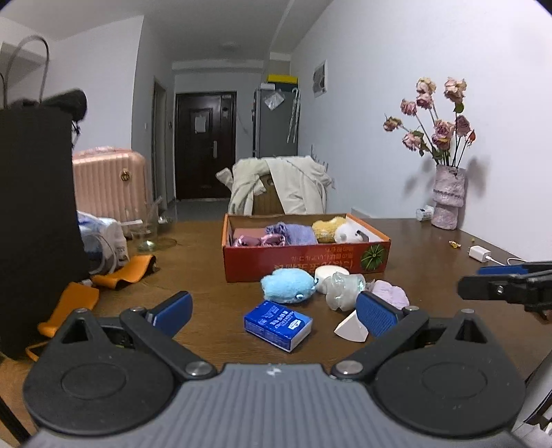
front-most of the vase at <446, 195>, the blue tissue pack at <277, 325>: blue tissue pack
point <248, 97> to the lilac soft toy at <390, 293> straight line (centimetres): 485.3
the red cardboard box at <306, 255> to the white wedge at <352, 329> dist (centimetres): 17.8
distance camera to the red cardboard box at <306, 255> (centimetres): 45.9
depth of point <134, 168> (centimetres): 58.3
depth reading for the yellow-and-white plush at <336, 229> (centimetres): 61.6
nearest pick (the blue plush toy at <288, 285>, the white wedge at <352, 329>): white wedge
d_depth(point <248, 97>, the charger at <479, 251>) (centimetres): 385.3
